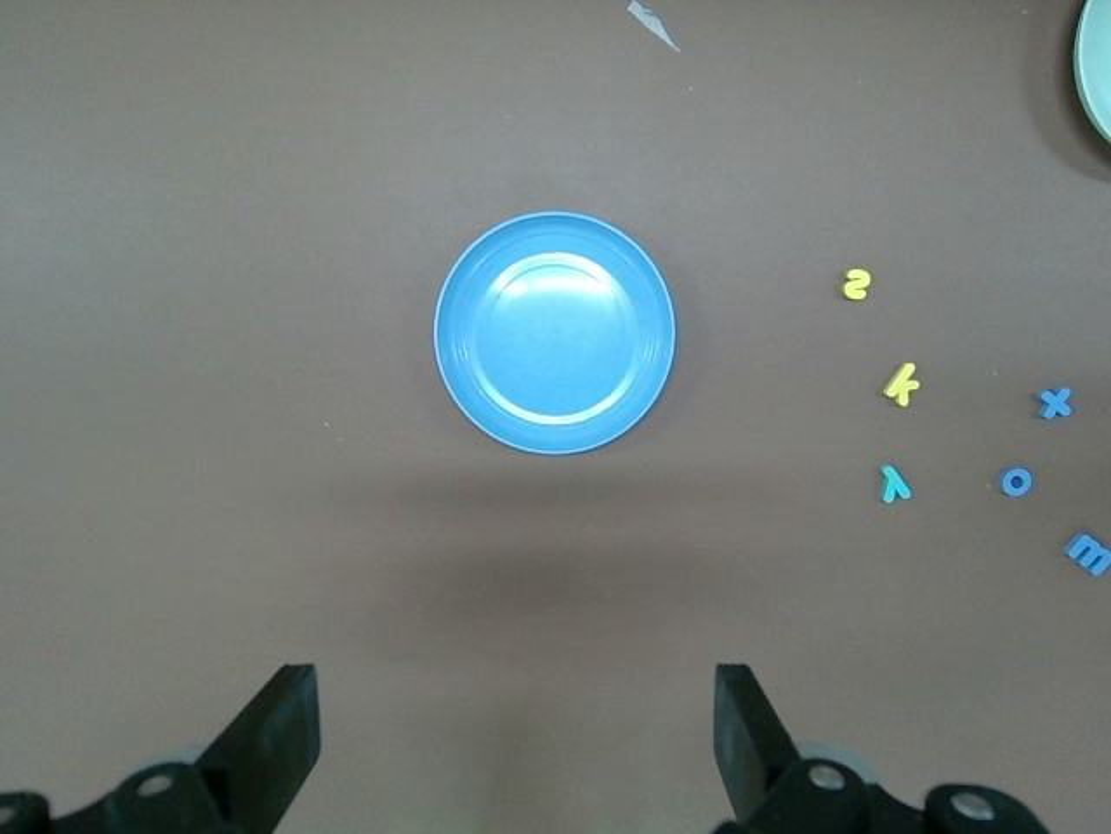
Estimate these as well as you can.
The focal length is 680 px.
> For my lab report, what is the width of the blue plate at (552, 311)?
19.7 cm
